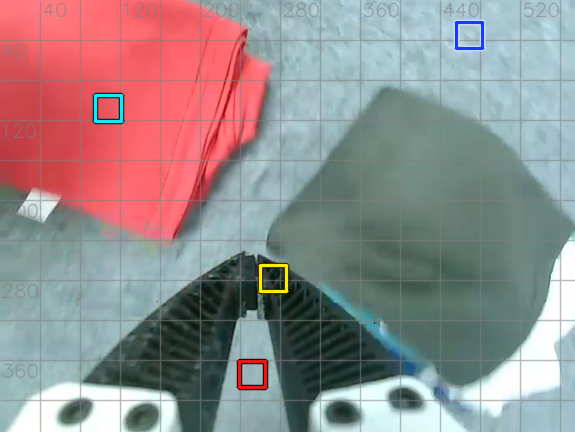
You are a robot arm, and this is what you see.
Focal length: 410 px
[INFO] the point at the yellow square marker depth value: 12.6 centimeters
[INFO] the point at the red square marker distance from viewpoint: 29.4 centimeters
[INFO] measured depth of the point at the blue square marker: 31.5 centimeters
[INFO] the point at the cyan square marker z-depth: 25.3 centimeters
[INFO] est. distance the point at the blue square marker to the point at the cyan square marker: 26.8 centimeters
